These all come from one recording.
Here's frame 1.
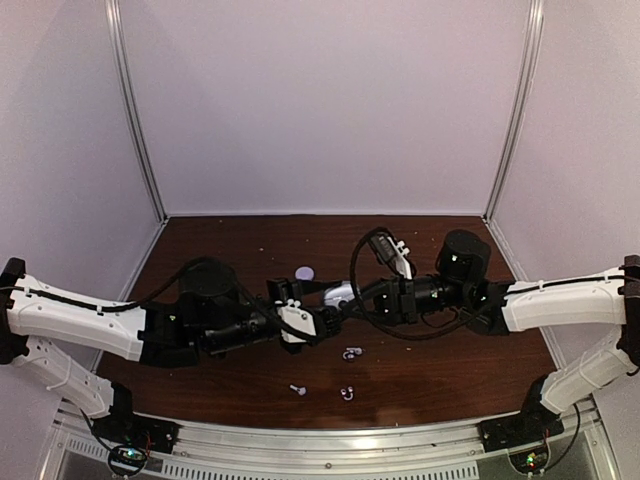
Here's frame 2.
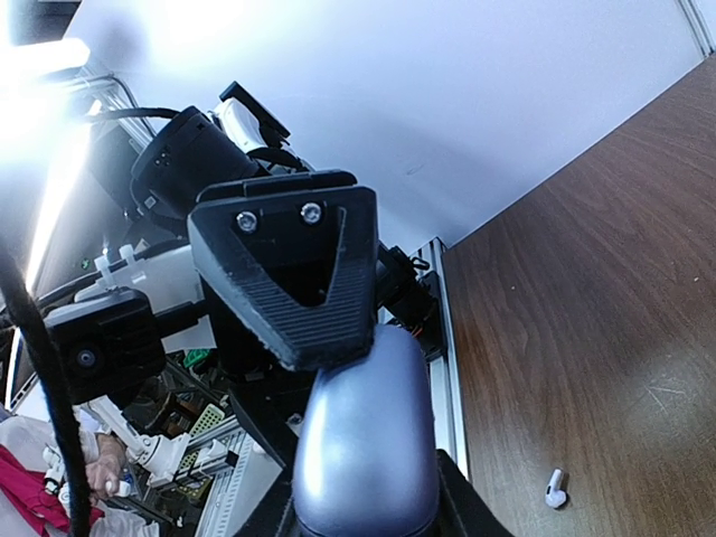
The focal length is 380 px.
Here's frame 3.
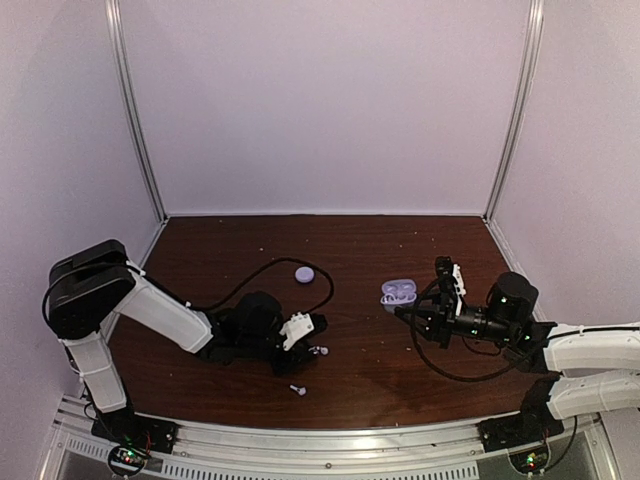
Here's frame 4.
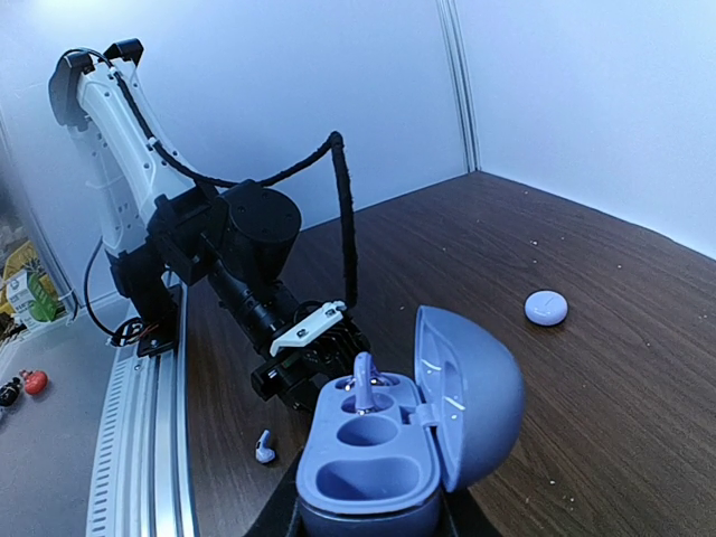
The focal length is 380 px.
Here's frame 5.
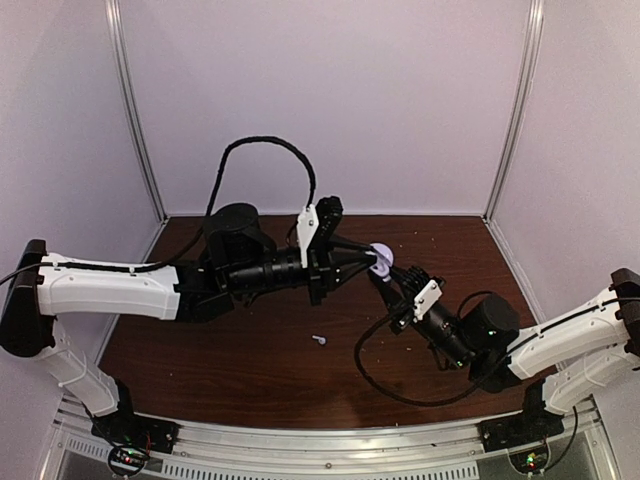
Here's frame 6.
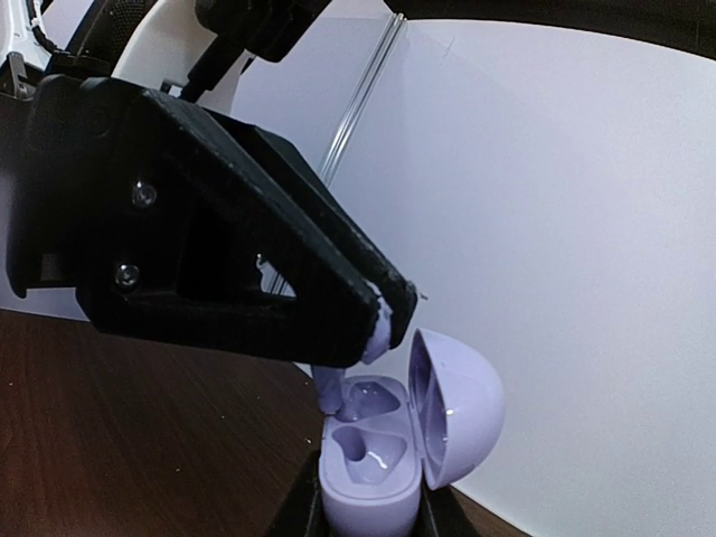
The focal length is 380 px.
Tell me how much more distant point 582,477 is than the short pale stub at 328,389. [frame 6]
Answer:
about 15.9 inches
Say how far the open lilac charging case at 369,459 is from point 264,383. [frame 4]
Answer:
about 9.5 inches
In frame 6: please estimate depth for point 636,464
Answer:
about 17.4 inches
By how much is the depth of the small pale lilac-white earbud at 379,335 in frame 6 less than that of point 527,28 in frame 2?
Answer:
17.4 inches
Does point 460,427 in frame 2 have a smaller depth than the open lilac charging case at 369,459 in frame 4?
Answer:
no
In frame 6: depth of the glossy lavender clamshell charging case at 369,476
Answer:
about 2.6 inches
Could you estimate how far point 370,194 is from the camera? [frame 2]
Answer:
about 5.4 inches
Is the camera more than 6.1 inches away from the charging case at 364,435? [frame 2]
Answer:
no
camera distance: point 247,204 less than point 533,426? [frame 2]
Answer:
yes
